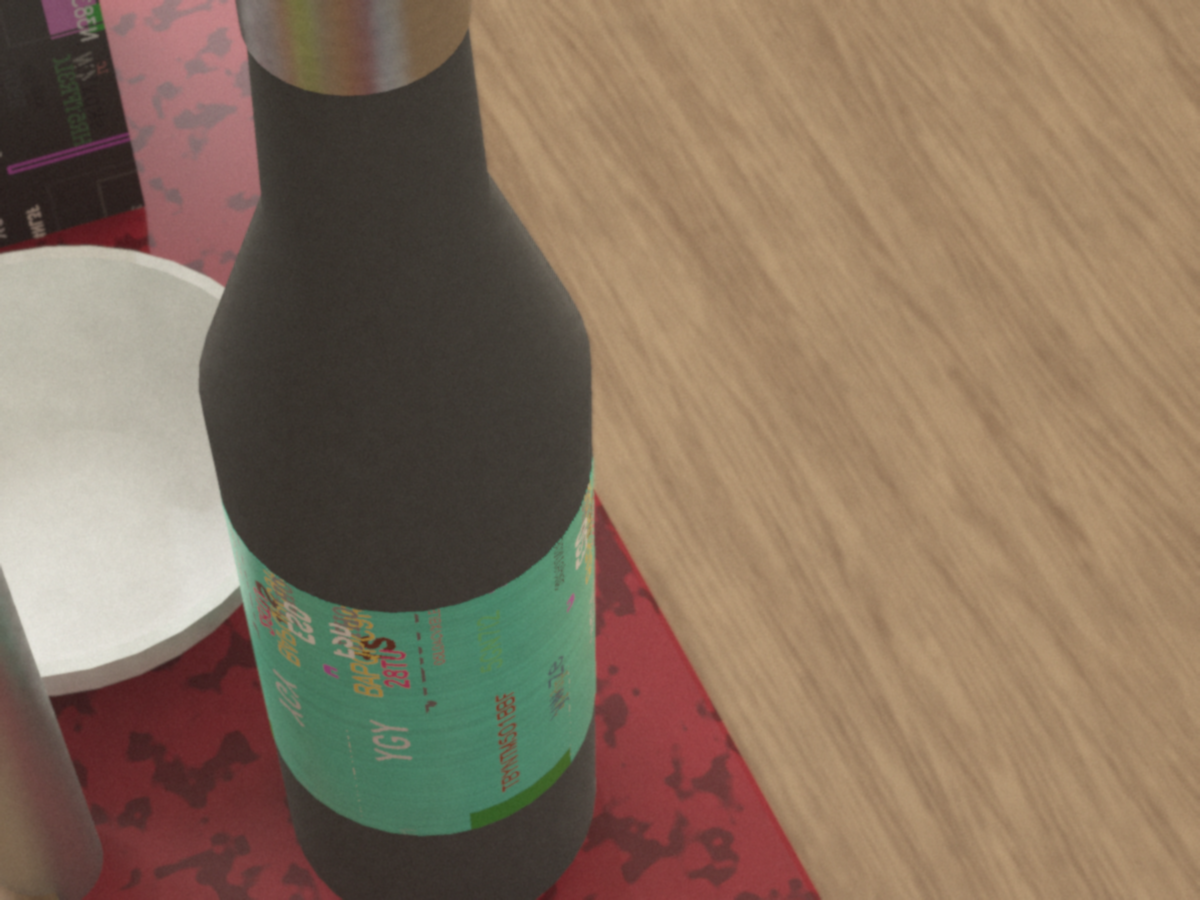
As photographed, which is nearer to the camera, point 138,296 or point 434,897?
point 434,897

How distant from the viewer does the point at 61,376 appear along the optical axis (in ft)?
1.804

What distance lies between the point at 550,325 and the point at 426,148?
0.164 ft

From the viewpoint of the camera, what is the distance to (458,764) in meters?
0.435

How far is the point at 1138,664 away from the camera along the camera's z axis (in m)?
1.601

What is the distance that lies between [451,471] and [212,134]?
255 mm

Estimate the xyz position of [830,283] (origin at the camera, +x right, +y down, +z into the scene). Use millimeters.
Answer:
(159, -115, 1776)

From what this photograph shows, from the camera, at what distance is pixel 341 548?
381mm

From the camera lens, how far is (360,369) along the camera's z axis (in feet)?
1.178

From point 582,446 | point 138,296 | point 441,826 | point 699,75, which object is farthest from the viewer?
point 699,75

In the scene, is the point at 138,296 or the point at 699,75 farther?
the point at 699,75

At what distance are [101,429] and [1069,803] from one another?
3.576 ft

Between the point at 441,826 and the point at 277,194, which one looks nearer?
the point at 277,194

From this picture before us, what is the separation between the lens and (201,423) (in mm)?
544

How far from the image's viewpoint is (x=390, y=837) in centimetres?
45.8

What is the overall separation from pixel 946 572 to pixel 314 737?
1.232 m

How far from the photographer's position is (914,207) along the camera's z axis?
1.815m

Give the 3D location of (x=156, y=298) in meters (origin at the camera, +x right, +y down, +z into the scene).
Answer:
(-0.093, -0.032, 0.541)

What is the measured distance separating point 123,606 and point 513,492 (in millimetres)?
171

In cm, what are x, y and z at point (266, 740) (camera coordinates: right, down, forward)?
(-6.6, 5.8, 51.2)

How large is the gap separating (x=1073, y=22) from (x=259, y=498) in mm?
1623

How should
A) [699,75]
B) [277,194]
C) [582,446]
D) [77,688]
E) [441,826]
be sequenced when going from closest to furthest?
[277,194] → [582,446] → [441,826] → [77,688] → [699,75]

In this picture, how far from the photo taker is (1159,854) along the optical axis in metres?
1.526
